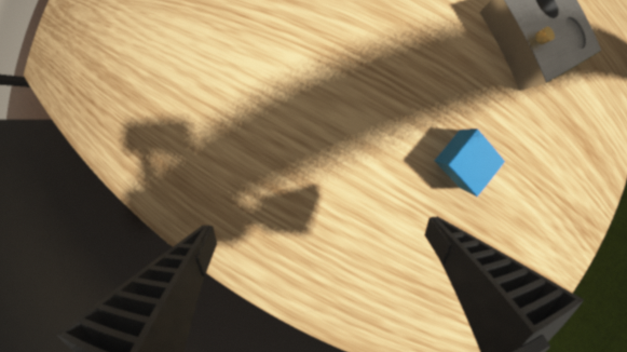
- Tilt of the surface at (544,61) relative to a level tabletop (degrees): 1 degree
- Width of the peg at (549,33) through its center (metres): 0.011 m
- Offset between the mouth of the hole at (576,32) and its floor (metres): 0.004 m
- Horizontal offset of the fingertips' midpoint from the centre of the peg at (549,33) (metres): 0.216 m
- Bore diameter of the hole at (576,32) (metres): 0.031 m
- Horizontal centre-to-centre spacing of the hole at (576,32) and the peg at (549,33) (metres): 0.058 m
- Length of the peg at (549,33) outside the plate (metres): 0.014 m
